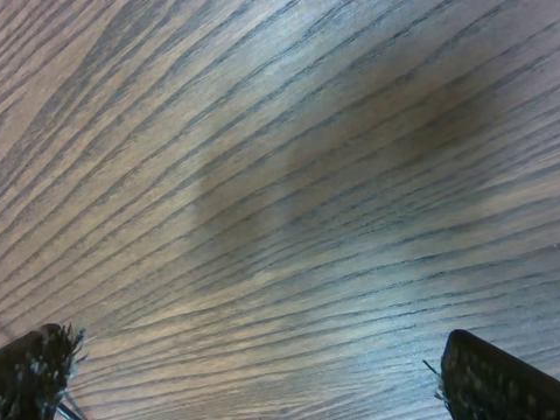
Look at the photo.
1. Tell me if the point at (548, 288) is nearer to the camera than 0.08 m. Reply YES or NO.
NO.
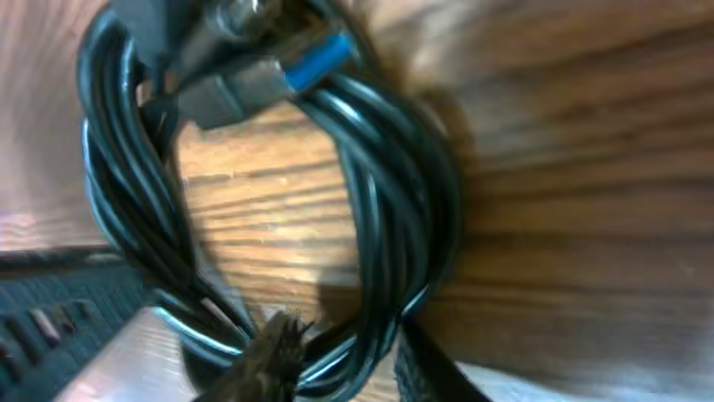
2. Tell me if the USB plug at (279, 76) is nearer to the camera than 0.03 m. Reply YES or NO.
NO.
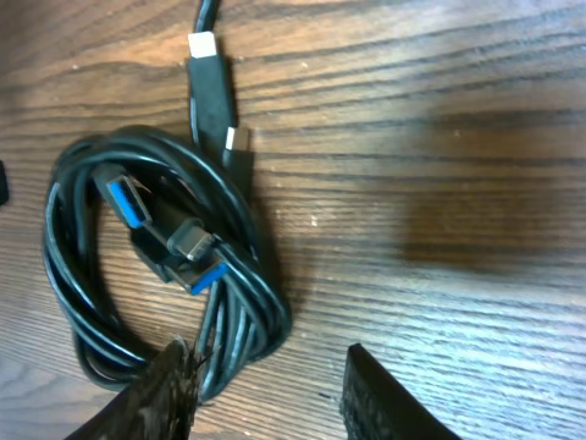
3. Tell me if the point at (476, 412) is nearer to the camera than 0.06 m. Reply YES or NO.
NO.
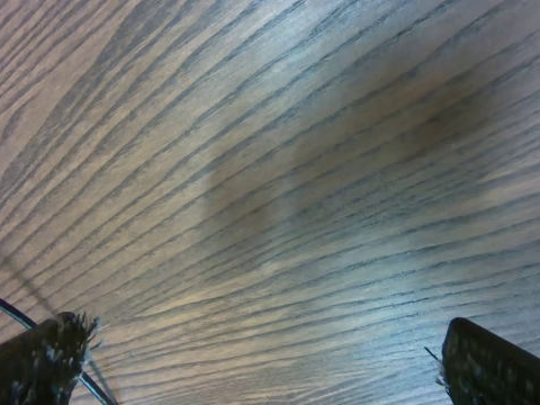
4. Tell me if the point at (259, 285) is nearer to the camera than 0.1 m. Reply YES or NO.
NO.
